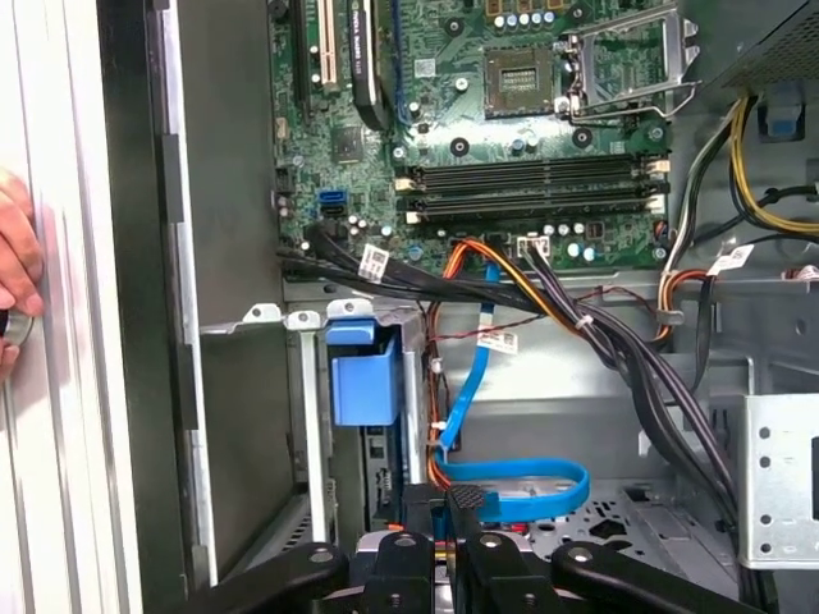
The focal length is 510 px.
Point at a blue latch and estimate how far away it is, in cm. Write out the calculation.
Location: (365, 351)
Endpoints: (361, 320), (368, 425)
Apparent size = √((368 - 361)² + (425 - 320)²) = 105 px
Actual size ≈ 3.9 cm
Depth = focal length · actual size / apparent size = 510 · 3.9 / 105 = 18.9 cm
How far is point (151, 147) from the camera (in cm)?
17.8
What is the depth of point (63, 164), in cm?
37.2
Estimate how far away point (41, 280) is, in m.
0.377
